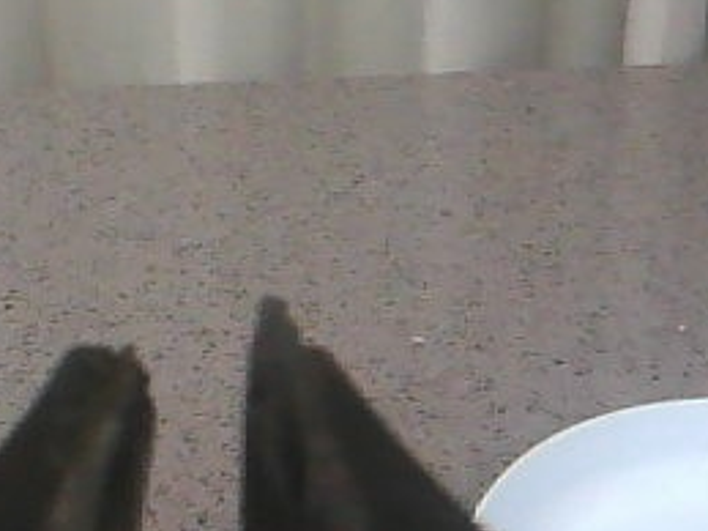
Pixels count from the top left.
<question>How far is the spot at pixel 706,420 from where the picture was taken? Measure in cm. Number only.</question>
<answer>42.8</answer>
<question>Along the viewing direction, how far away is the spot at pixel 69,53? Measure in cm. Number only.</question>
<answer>72.7</answer>
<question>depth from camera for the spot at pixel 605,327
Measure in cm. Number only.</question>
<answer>50.6</answer>
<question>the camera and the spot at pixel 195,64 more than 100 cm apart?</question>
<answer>No</answer>
